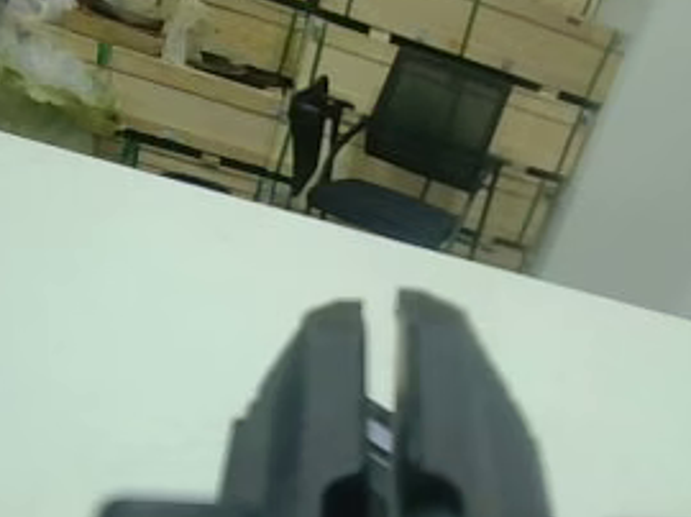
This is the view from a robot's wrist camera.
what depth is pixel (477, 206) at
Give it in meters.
3.0 metres.
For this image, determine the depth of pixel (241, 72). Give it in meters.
3.0 metres.
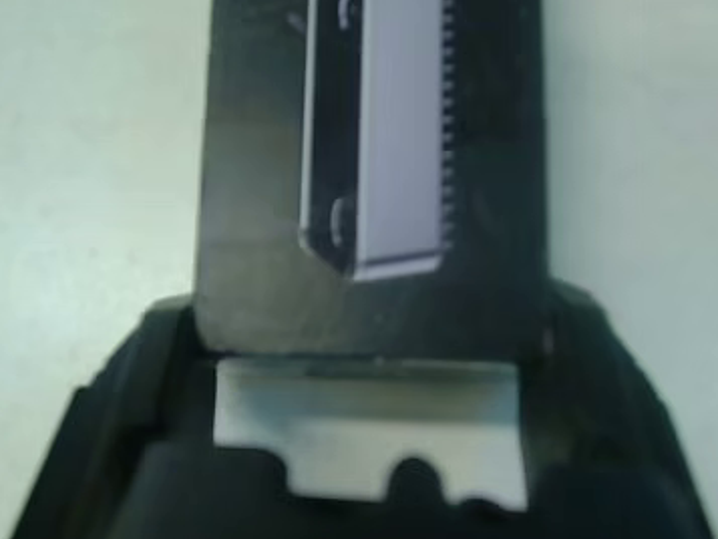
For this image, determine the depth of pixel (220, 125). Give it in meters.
0.1 metres.
